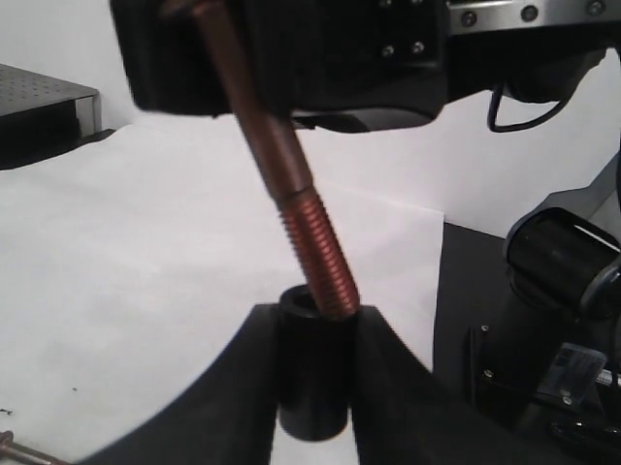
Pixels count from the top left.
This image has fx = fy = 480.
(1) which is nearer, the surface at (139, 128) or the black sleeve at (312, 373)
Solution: The black sleeve at (312, 373)
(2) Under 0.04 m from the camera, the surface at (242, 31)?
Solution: No
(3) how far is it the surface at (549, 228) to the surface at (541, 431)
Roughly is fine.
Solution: 17 cm
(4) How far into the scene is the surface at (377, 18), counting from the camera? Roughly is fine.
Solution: 11 cm
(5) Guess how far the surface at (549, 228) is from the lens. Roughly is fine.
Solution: 41 cm
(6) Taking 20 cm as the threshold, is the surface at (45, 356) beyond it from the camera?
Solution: Yes
